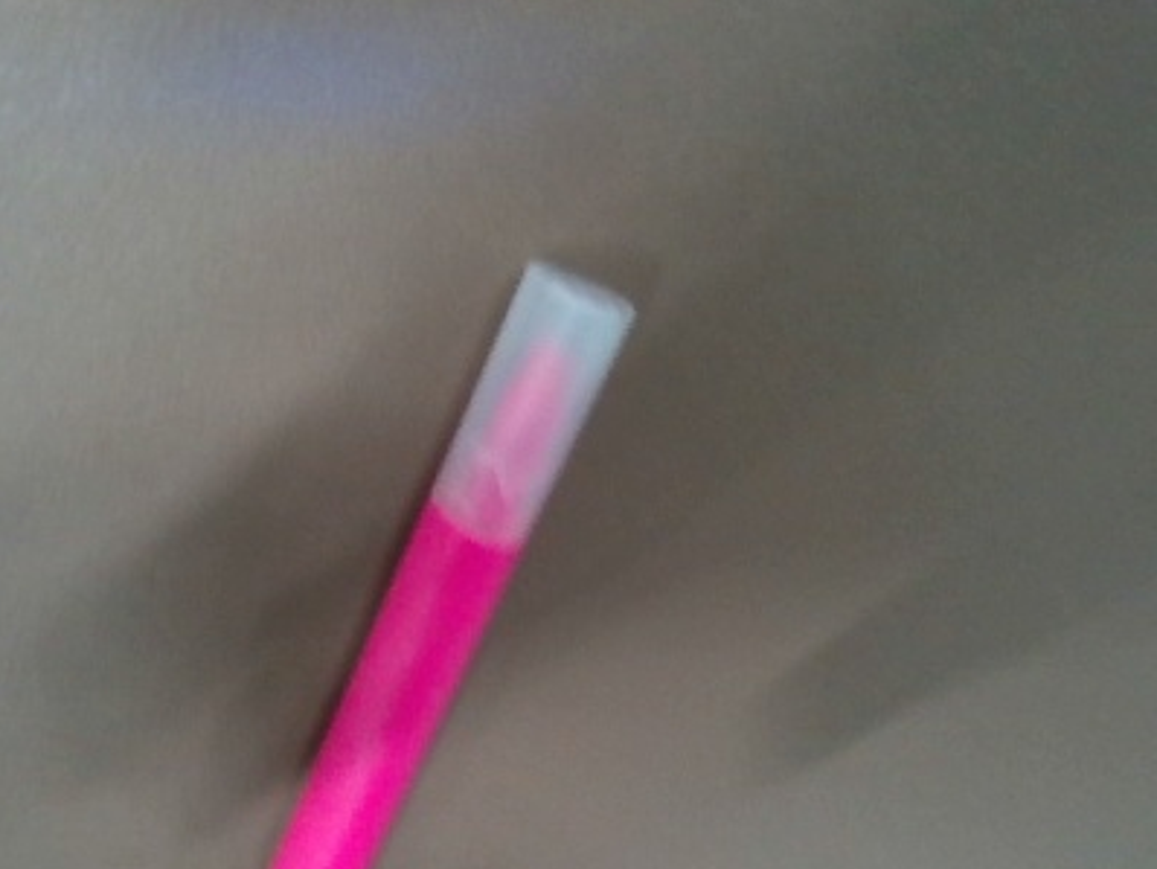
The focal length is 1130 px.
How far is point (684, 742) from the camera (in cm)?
19.1
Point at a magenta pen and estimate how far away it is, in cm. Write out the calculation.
Pixel: (411, 678)
Opposite edges: (375, 613), (472, 659)
Size in pixels = √((472 - 375)² + (659 - 613)²) = 107 px
Real size ≈ 1.7 cm
Depth = focal length · real size / size in pixels = 1130 · 1.7 / 107 = 18.0 cm
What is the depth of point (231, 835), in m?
0.196
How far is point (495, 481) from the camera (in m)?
0.162
